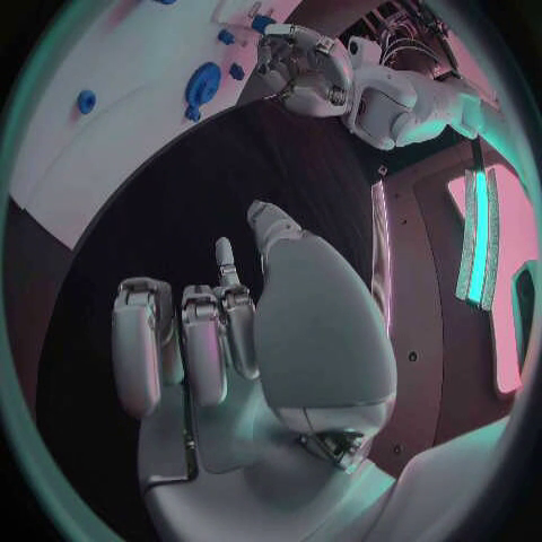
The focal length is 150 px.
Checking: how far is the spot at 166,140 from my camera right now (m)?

0.178 m

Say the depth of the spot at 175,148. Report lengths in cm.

21.1 cm

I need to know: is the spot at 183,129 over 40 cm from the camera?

no

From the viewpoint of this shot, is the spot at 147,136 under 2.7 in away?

no

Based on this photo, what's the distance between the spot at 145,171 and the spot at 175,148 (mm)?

67 mm

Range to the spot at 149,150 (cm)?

15.9 cm

